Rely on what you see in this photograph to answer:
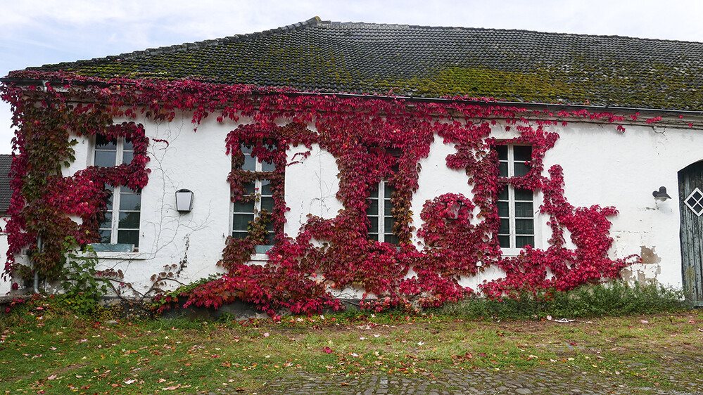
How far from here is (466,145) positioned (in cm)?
891

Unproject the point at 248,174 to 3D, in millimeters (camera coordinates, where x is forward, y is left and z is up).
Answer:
(8539, 1805, 399)

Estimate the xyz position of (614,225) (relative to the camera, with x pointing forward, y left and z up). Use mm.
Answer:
(9031, -4858, -513)

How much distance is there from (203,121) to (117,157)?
5.28ft

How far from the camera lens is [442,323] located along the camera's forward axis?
7.82 metres

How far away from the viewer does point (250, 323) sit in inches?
310

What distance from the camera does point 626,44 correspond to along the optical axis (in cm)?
1289

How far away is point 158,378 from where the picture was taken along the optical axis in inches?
192

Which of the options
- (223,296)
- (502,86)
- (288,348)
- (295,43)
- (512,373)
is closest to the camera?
(512,373)

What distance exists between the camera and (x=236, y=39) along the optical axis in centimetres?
1105

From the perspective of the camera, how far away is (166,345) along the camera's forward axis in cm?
642

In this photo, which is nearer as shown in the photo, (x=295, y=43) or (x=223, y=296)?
(x=223, y=296)

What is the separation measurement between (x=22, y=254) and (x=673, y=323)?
10.5m

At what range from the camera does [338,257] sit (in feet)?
27.3

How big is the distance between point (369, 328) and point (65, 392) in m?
4.22

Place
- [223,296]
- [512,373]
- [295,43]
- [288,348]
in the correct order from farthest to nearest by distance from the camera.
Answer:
[295,43], [223,296], [288,348], [512,373]

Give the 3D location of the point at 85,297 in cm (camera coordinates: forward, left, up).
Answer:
(773, 420, -159)

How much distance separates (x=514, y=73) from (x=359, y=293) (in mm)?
5830

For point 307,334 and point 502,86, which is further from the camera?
point 502,86

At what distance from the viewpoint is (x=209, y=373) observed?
5.01 meters

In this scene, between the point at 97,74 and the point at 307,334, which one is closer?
the point at 307,334

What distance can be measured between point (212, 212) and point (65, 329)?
2.73m

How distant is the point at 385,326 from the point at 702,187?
6.91 metres
